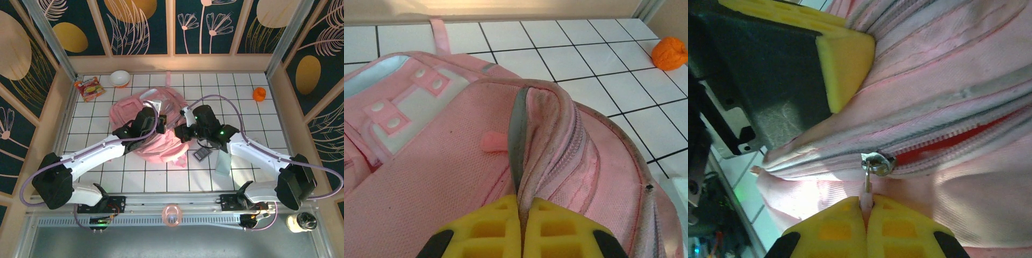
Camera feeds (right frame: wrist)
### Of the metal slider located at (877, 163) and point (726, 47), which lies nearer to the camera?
point (726, 47)

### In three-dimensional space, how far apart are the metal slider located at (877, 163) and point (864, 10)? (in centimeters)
around 6.7 centimeters

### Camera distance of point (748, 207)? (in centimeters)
around 38.6 centimeters

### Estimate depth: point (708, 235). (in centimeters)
around 38.3 centimeters

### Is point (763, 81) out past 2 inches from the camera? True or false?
true

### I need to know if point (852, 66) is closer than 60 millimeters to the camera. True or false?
false

